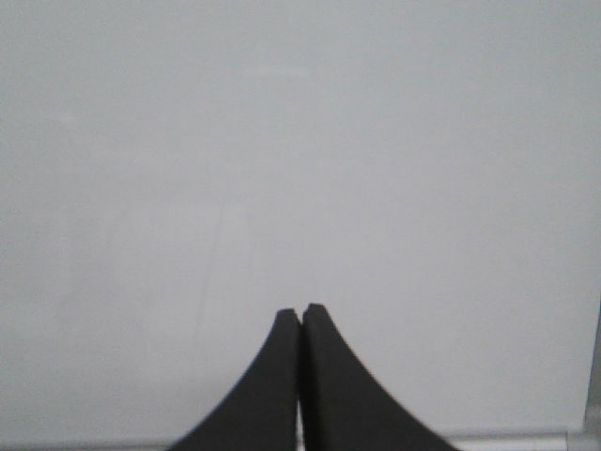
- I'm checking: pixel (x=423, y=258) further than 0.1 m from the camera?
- Yep
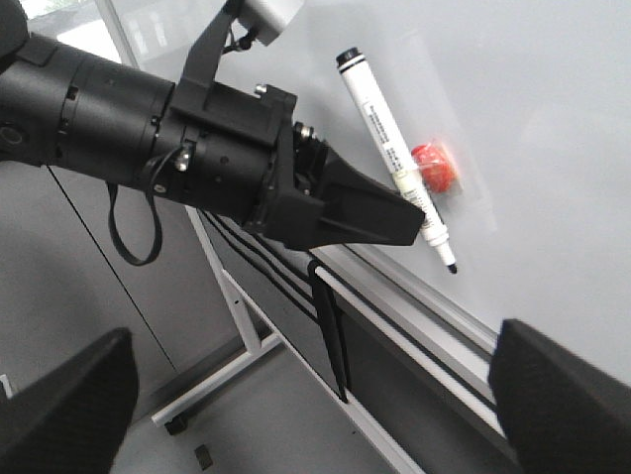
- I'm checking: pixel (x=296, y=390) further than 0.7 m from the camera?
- Yep
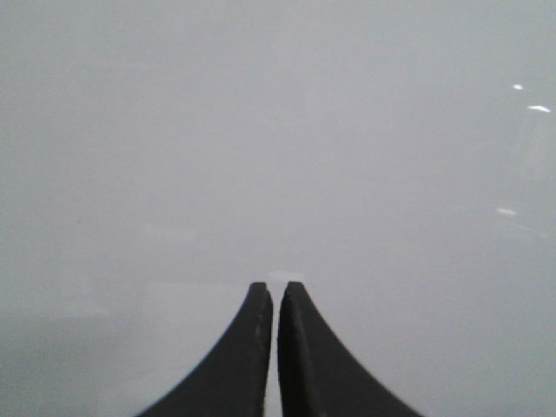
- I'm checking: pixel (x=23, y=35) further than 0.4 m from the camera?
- Nope
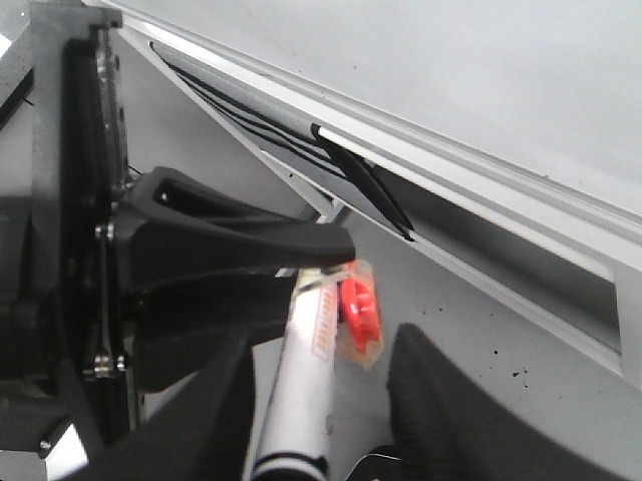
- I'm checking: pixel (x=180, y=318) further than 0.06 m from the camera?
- Yep
